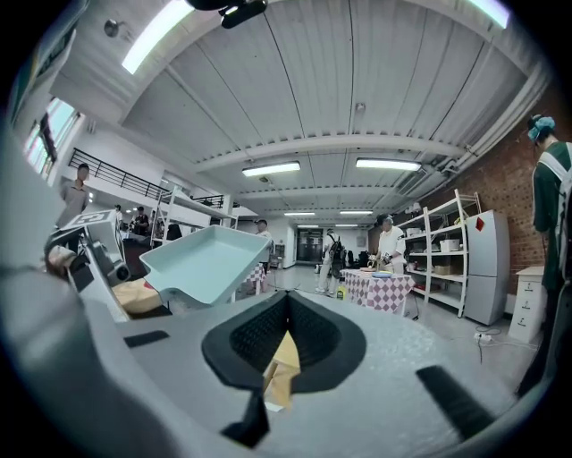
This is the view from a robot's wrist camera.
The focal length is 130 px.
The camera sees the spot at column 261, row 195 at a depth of 4.5 meters.
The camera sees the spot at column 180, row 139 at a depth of 2.0 meters.
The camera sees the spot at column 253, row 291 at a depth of 2.9 meters.
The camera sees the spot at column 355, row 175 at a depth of 3.1 meters.
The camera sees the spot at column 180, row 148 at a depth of 2.3 meters.
